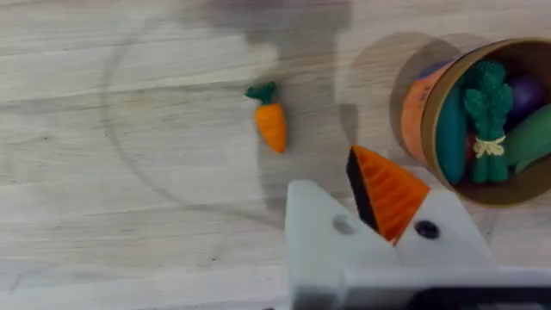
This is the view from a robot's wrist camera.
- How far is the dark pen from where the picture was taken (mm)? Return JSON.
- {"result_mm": null}
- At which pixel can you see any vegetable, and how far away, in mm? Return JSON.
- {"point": [270, 120], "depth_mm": 323}
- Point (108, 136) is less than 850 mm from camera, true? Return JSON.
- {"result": true}
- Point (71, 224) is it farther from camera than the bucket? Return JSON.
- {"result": true}
